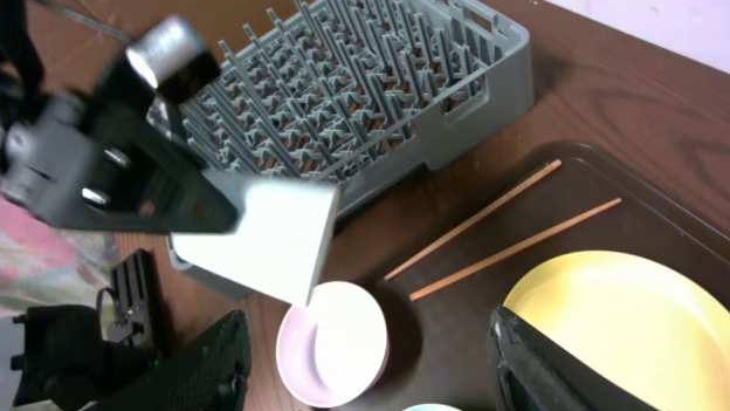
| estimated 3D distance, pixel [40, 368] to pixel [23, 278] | 31.2 inches |
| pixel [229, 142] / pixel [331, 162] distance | 6.9 inches |
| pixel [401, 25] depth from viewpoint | 24.8 inches |
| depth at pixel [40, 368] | 13.4 inches |
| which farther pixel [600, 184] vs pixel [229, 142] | pixel [229, 142] |
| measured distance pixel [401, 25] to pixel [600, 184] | 16.0 inches |
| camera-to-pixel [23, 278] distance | 36.2 inches |
